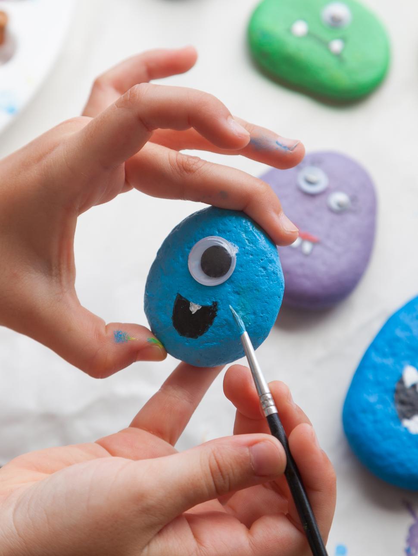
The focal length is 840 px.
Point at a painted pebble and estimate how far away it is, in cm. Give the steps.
Pixel: (325, 228)
Endpoints: (322, 308), (328, 152)
Apparent size = √((328 − 322)² + (308 − 152)²) = 156 px
Actual size ≈ 6.5 cm
Distance from the camera = focal length × actual size / apparent size = 840 × 6.5 / 156 = 35.0 cm
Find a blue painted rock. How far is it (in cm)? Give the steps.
Pixel: (213, 285)
Endpoints: (185, 361), (241, 212)
Apparent size = √((241 − 185)² + (361 − 212)²) = 159 px
Actual size ≈ 4.9 cm
Distance from the camera = focal length × actual size / apparent size = 840 × 4.9 / 159 = 25.9 cm
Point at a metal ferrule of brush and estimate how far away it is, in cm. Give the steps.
Pixel: (258, 377)
Endpoints: (243, 333), (272, 414)
Apparent size = √((272 − 243)² + (414 − 333)²) = 86 px
Actual size ≈ 2.5 cm
Distance from the camera = focal length × actual size / apparent size = 840 × 2.5 / 86 = 24.4 cm
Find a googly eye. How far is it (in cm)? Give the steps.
Pixel: (212, 260)
Endpoints: (197, 281), (226, 241)
Apparent size = √((226 − 197)² + (281 − 241)²) = 49 px
Actual size ≈ 1.5 cm
Distance from the camera = focal length × actual size / apparent size = 840 × 1.5 / 49 = 25.7 cm
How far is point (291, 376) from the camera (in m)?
0.348
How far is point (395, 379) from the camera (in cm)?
32.3
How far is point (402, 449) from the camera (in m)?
0.314
